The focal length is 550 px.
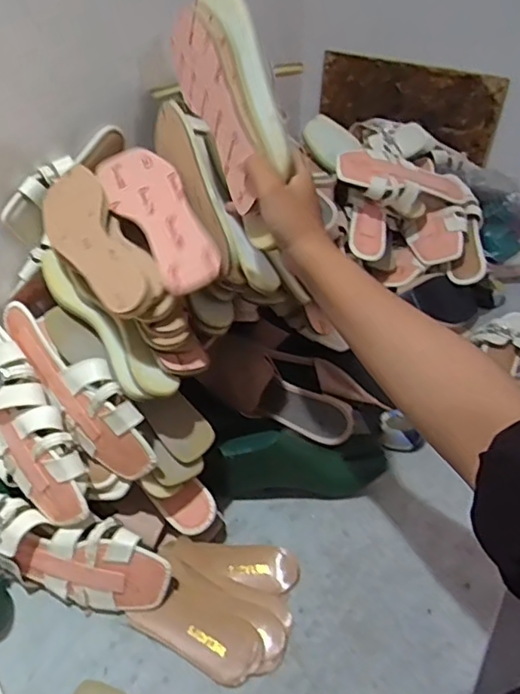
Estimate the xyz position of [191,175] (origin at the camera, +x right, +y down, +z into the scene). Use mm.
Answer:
(-74, -185, 583)

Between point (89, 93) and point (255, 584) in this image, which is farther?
point (89, 93)

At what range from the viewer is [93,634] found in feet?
2.00

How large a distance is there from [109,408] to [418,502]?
0.39 m

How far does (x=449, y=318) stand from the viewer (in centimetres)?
86.6

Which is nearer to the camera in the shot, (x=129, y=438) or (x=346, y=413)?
(x=129, y=438)

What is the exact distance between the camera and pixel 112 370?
597 mm

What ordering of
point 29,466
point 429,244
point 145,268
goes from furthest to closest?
point 429,244 > point 29,466 > point 145,268

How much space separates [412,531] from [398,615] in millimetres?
102

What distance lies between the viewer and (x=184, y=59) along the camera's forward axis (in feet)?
1.78

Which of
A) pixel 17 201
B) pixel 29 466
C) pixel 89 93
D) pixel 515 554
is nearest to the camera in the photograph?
pixel 515 554

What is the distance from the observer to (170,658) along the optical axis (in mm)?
592

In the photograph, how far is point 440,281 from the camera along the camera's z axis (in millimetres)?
872

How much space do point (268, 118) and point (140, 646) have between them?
55.5 centimetres

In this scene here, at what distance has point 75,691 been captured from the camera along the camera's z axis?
569mm

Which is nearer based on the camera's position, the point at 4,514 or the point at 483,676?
the point at 483,676

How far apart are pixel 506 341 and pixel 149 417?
54.4 cm

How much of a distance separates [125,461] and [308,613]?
26.3 cm

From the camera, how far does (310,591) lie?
636 millimetres

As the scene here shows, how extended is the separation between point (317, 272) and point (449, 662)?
1.406 feet

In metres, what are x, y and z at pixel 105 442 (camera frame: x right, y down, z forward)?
(-0.173, 0.106, 0.609)

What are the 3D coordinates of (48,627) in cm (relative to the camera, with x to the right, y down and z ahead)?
(-23.7, 31.3, 61.3)

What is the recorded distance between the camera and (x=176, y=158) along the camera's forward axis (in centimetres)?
60.4
